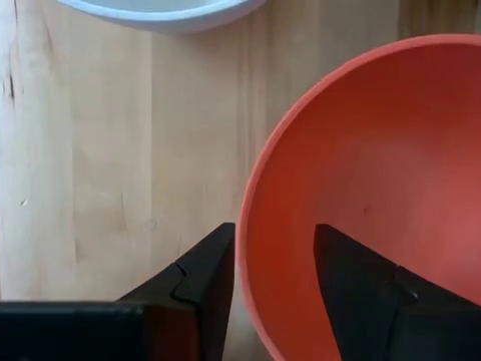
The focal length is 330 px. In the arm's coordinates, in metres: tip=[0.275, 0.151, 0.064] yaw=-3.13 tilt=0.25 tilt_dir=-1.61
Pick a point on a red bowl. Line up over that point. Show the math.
Red bowl: pixel (409, 191)
Where the gripper would land: (266, 202)
Gap right in the image ≈ 0.078 m
Gap up in the image ≈ 0.008 m
Image right, in the arm's axes = (cos(yaw), sin(yaw)) = (cos(-3.13), sin(-3.13)) = (-1.000, -0.012)
Image up, in the arm's axes = (-sin(yaw), cos(yaw)) = (0.012, -1.000)
Move = gap right · image right + gap up · image up = 0.078 · (-1.000, -0.012) + 0.008 · (0.012, -1.000) = (-0.078, -0.009) m
Goal = tip + move = (0.275, 0.151) + (-0.078, -0.009) = (0.197, 0.142) m
Length of the move = √((-0.078)² + (-0.009)²) = 0.079 m
Lined up already (within 0.02 m)? 0.079 ≥ 0.02, so no
